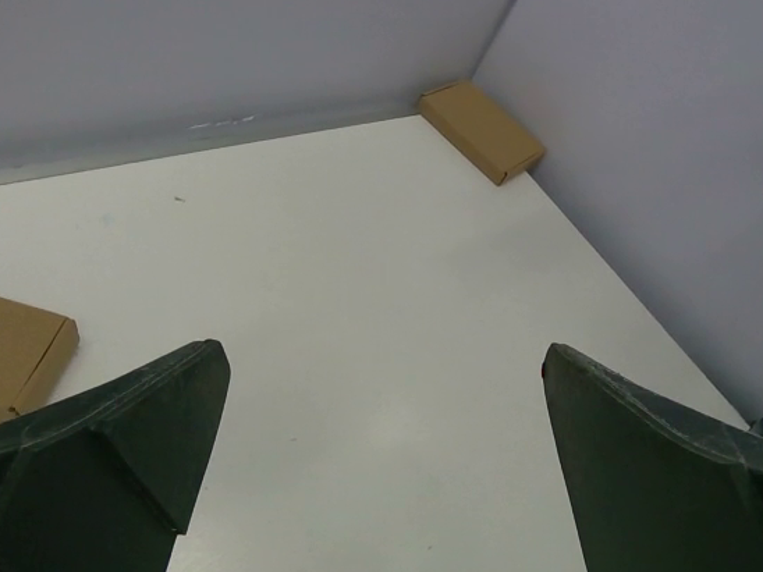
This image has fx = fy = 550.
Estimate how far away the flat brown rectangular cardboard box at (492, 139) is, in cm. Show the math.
Actual size ≈ 20.9 cm
Edges: (437, 89), (526, 171)
Apparent size = √((526 - 437)² + (171 - 89)²) = 121 px
Distance from the camera = focal length × actual size / apparent size = 550 × 20.9 / 121 = 95.0 cm
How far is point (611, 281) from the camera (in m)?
0.860
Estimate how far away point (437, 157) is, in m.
0.881
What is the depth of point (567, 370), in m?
0.130
